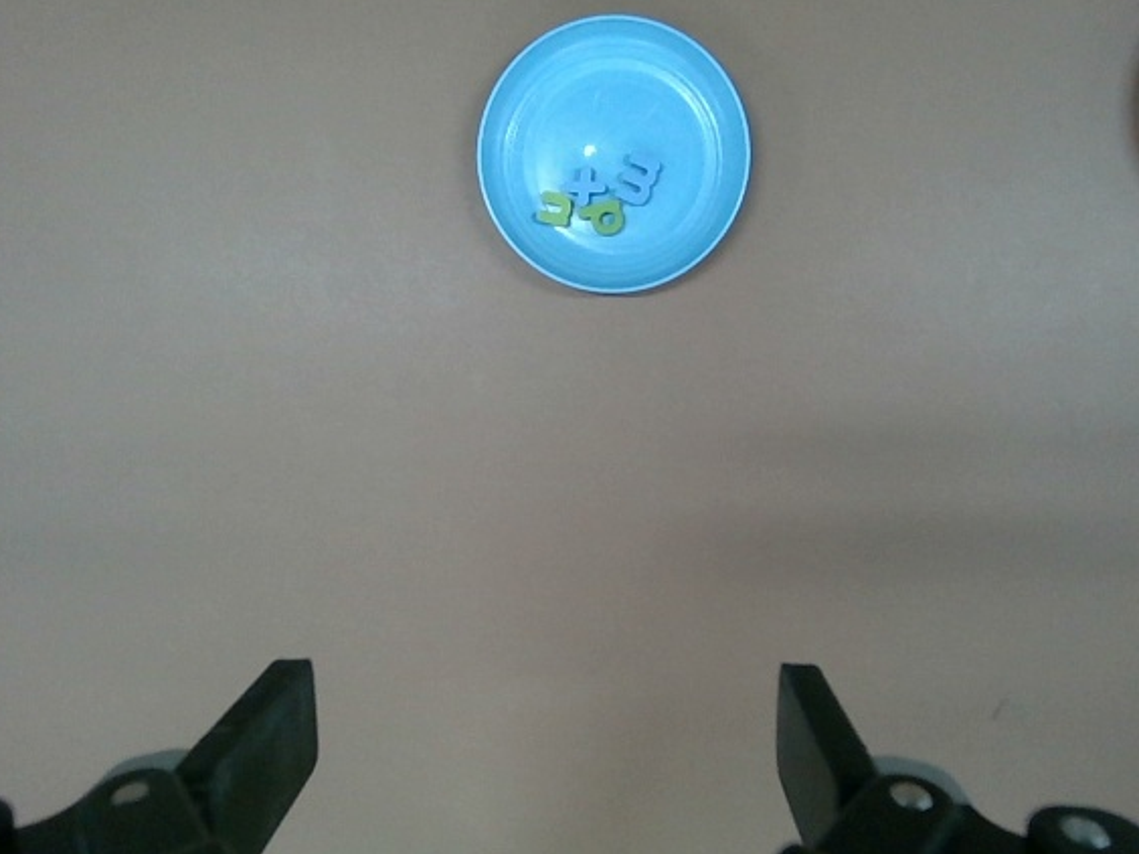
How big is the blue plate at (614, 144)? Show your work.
Real size: about 19.9 cm
Opposite edges: (614, 17), (614, 292)
Size in pixels = 292 - 17 = 275 px
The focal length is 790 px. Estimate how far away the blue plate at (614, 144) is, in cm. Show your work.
Depth = focal length * real size / size in pixels = 790 * 19.9 / 275 = 57.2 cm
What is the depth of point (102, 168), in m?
0.603
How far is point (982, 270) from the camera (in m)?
0.602
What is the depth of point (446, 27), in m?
0.591
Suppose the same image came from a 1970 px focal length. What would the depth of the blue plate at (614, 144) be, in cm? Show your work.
Depth = focal length * real size / size in pixels = 1970 * 19.9 / 275 = 142.6 cm
